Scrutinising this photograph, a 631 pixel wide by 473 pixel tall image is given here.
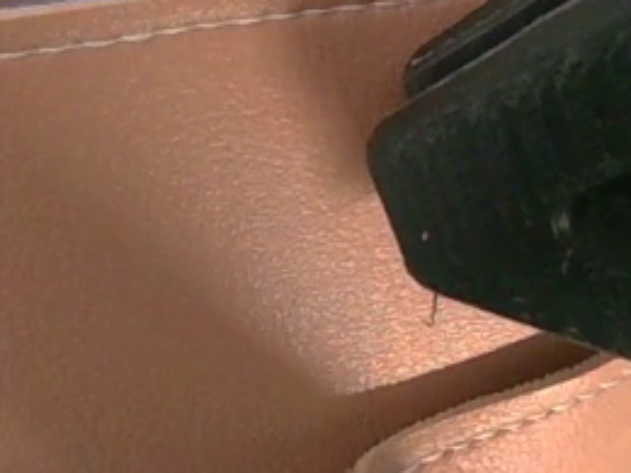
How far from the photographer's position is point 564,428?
0.324 ft

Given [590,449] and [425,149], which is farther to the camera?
[590,449]

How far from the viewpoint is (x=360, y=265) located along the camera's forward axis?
0.300ft

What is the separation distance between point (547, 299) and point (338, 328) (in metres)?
0.020

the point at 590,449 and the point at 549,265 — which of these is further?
the point at 590,449

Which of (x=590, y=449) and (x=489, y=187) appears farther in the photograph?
(x=590, y=449)

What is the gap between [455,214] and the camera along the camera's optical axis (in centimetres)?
8.0

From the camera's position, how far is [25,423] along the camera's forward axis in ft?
0.296

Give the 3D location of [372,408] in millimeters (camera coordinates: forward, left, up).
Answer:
(96, -5, -16)

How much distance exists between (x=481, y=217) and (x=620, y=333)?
0.044 ft

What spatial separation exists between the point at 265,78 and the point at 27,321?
28 millimetres

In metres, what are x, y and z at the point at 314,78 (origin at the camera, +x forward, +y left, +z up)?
(0.085, 0.000, 0.013)

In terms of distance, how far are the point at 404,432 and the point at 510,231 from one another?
26 millimetres

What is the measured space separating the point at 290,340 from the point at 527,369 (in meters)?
0.024

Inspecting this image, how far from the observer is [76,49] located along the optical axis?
0.079 meters

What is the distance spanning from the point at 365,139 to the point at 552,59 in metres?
0.024

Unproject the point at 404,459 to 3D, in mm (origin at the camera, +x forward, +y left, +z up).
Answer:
(95, -8, -20)

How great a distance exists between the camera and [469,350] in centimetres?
9.7

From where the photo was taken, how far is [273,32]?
3.26 inches

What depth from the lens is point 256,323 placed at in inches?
3.57

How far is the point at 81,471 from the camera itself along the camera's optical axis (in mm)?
93
